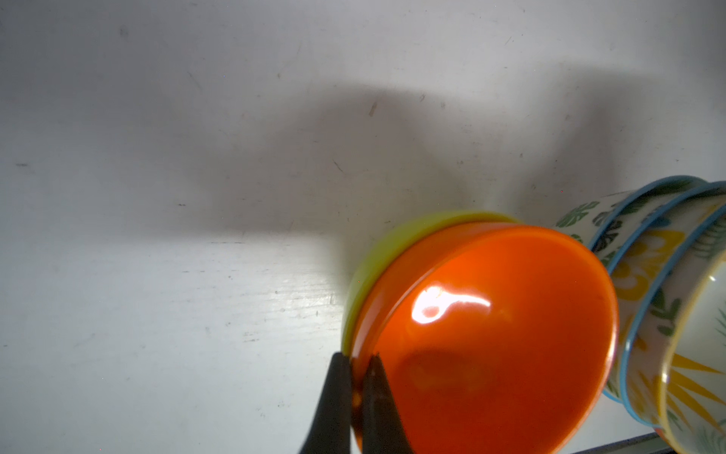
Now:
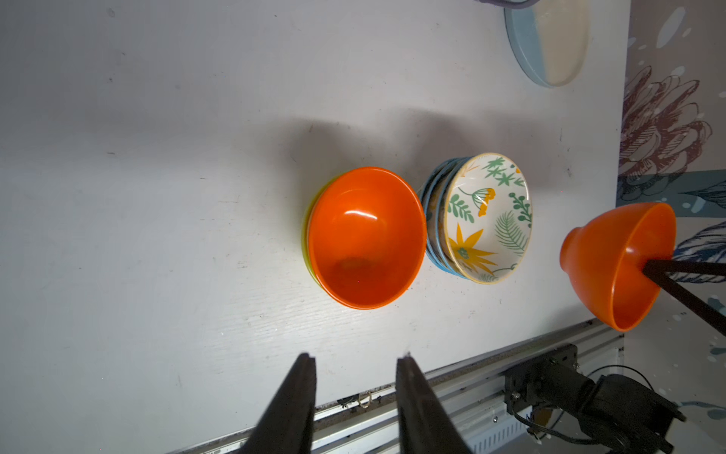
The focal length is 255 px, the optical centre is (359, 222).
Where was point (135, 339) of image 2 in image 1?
[98, 437]
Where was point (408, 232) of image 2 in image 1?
[555, 338]
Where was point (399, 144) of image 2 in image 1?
[530, 135]
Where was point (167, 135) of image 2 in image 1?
[113, 127]
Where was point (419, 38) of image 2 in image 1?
out of view
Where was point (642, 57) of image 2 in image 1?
out of view
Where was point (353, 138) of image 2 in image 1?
[449, 124]
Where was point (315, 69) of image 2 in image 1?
out of view
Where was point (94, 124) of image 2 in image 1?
out of view
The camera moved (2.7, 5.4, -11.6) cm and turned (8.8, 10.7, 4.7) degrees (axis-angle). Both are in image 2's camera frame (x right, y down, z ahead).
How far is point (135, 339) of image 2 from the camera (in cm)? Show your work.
In image 1: (98, 437)
Lens distortion: small, but non-square pixels can throw off triangulation
Estimated depth ≈ 21.0 cm
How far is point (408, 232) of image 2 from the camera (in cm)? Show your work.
In image 1: (555, 338)
Lens distortion: small
Without the rotation = (555, 338) rotated by (-8.8, -10.7, -4.7) degrees = (509, 357)
Disparity in y = 357 - 232 = 125 px
Pixels from centre = 357 - 222 = 135 px
Depth = (focal length × move down - pixels from centre × move ahead) / disparity = (255 × 5.4 - 135 × (-11.6)) / 125 = (1377 - (-1566)) / 125 = 2943 / 125 = 23.5 cm
